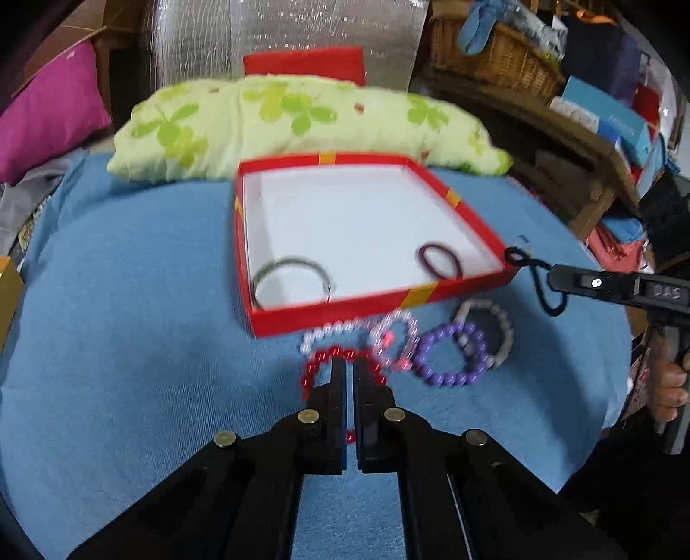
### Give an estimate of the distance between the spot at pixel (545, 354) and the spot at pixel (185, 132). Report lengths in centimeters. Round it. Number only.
51

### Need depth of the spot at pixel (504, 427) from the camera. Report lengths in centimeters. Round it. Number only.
15

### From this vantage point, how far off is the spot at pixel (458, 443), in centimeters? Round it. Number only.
7

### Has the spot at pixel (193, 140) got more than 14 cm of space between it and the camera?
Yes

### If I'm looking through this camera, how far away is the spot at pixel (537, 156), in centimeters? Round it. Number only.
67

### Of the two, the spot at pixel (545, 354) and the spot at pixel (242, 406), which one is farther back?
spot at pixel (545, 354)

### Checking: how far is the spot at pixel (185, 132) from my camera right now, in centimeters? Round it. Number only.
27

